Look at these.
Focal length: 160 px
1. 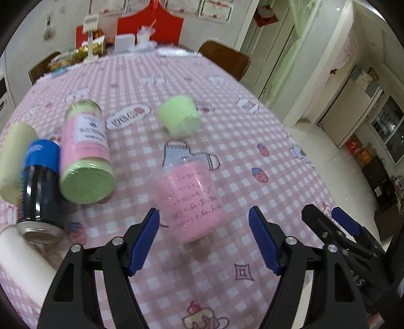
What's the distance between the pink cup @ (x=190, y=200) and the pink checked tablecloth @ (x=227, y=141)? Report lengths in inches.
6.5 inches

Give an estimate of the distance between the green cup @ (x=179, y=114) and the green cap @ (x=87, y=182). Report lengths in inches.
5.8 inches

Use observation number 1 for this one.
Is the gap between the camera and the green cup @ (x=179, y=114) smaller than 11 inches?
yes

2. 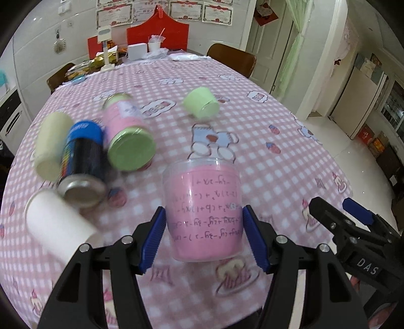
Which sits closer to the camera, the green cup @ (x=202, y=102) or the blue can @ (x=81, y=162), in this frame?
the blue can

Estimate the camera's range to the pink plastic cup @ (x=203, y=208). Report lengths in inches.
3.8 inches

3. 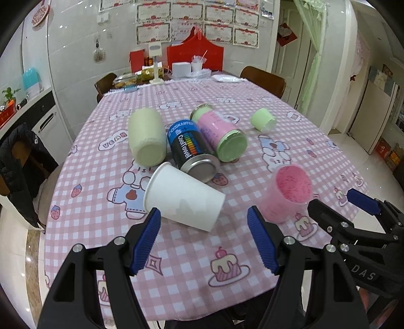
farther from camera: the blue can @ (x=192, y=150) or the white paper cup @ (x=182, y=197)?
the blue can

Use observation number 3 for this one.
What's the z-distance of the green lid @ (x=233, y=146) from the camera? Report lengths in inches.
10.8 inches

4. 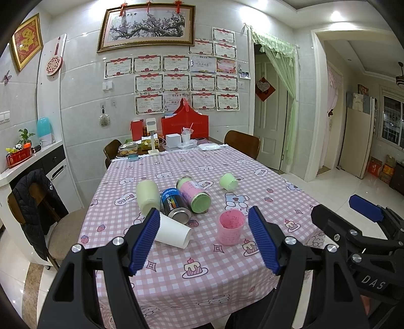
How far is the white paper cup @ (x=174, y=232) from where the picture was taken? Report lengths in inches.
12.5 inches

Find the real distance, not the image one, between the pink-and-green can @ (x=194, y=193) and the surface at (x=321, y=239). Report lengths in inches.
18.4 inches

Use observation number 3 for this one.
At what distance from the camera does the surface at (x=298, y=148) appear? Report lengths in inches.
13.9 inches

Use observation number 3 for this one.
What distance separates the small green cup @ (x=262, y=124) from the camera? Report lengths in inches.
14.0 inches

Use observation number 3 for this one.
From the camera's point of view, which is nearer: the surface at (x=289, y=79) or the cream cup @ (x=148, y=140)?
the cream cup @ (x=148, y=140)

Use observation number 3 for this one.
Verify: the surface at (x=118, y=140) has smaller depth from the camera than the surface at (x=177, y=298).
no

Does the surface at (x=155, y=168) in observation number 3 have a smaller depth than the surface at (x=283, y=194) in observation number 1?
no

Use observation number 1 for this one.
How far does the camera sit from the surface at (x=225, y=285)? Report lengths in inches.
5.4 inches

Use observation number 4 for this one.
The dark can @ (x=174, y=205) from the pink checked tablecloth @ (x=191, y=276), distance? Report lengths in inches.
7.3 inches

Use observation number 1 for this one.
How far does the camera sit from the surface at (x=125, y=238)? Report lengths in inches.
3.1 inches

